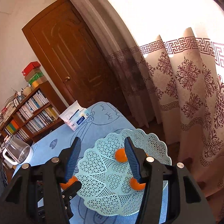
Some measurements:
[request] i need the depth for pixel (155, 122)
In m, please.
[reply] Approximately 1.133 m.
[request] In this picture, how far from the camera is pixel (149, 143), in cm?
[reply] I'd estimate 24.0 cm.
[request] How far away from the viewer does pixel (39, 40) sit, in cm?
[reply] 94.0 cm from the camera.
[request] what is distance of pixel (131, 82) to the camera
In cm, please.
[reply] 94.2 cm or so.
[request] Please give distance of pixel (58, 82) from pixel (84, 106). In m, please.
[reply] It comes to 0.499 m.
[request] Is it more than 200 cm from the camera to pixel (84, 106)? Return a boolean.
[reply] False
